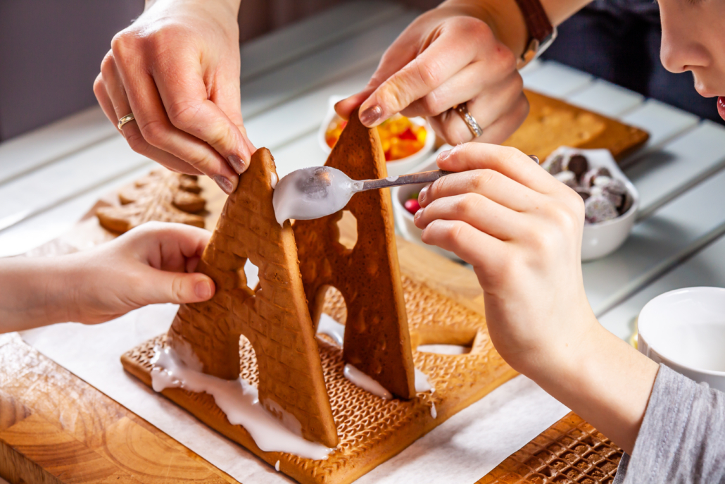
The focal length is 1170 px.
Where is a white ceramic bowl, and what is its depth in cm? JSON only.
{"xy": [391, 165], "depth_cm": 86.2}
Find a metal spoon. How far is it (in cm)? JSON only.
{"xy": [333, 189], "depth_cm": 58.7}
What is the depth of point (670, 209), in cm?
84.4
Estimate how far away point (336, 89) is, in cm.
102.7
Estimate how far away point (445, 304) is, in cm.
74.0
